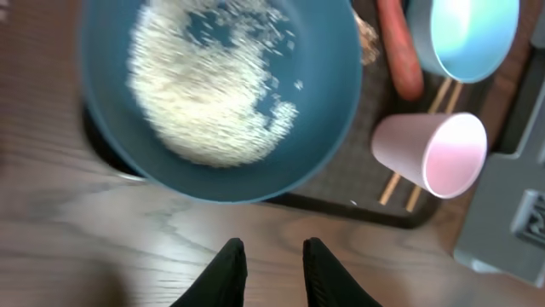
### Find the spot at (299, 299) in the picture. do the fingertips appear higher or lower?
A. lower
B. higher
B

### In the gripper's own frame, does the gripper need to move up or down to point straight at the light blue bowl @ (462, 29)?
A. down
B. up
B

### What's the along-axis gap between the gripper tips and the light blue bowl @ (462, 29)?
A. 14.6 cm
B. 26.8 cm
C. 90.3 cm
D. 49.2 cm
B

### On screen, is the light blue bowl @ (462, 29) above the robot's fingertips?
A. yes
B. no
A

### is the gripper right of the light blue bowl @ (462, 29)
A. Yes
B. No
B

